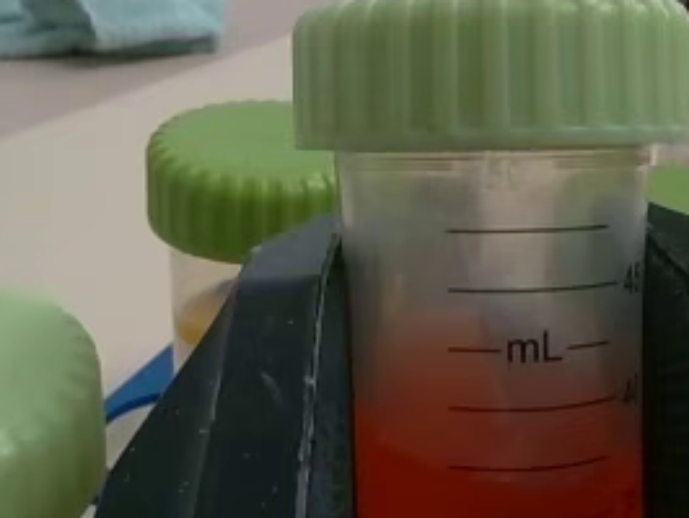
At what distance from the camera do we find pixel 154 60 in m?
0.606

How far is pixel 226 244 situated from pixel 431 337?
0.060 meters

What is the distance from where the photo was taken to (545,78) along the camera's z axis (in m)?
0.074

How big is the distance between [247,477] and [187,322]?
0.085 metres

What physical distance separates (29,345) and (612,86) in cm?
5.9

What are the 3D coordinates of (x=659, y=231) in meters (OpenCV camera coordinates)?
(0.026, -0.002, 0.084)

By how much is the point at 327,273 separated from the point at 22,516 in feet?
0.104

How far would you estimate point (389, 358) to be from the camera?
0.276ft

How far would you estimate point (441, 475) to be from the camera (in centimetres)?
8.3

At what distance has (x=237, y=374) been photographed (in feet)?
0.239

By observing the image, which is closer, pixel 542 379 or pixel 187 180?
pixel 542 379

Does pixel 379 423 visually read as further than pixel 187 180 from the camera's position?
No

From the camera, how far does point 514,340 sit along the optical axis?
0.079 m

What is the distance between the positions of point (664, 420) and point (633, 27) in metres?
0.031

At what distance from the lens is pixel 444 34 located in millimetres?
74

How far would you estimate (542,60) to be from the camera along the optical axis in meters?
0.073

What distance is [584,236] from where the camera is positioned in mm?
78

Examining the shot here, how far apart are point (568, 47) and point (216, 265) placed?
7.5 cm

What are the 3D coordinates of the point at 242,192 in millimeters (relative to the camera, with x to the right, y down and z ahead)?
(-13, -9, 134)

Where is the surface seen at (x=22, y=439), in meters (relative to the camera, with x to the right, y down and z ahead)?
(-0.027, 0.015, 0.087)
